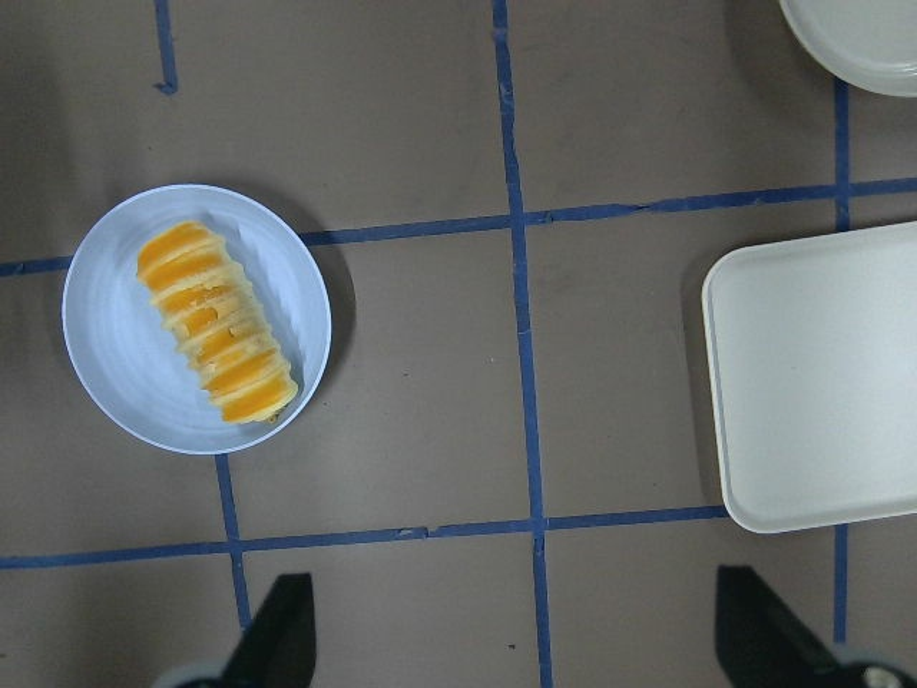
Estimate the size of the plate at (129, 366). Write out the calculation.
Physical size ≈ 20.0 cm
Opposite edges: (196, 185), (196, 453)
Size in pixels = 453 − 185 = 268 px
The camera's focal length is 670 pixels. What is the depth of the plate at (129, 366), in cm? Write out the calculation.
Depth = focal length × physical size / size in pixels = 670 × 20.0 / 268 = 50.0 cm
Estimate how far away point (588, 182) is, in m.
0.49
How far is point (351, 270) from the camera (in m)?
0.51
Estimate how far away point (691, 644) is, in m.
0.54
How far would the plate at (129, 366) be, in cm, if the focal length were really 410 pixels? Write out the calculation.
Depth = focal length × physical size / size in pixels = 410 × 20.0 / 268 = 30.6 cm
